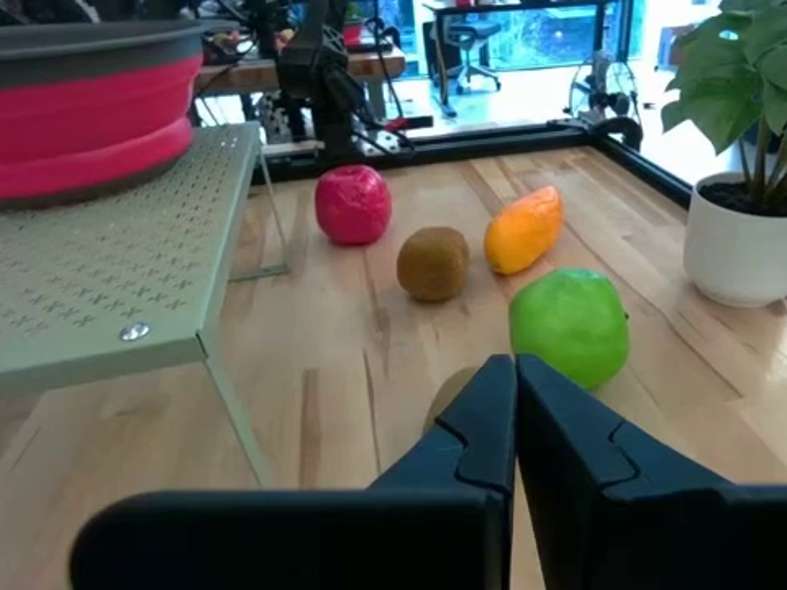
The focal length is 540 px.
<question>How far is the kiwi near (433, 253) from where the picture was taken, in cm? No need to be exact. Digits only.</question>
<answer>42</answer>
<question>Looking at this photo, is the small orange fruit or the green ball farther from where the picture was taken?</question>
<answer>small orange fruit</answer>
<question>Can I get the width of the small orange fruit, in cm? No need to be exact. Digits only.</question>
<answer>5</answer>
<question>The kiwi near (433, 253) width, in cm? No need to be exact. Digits only.</question>
<answer>6</answer>
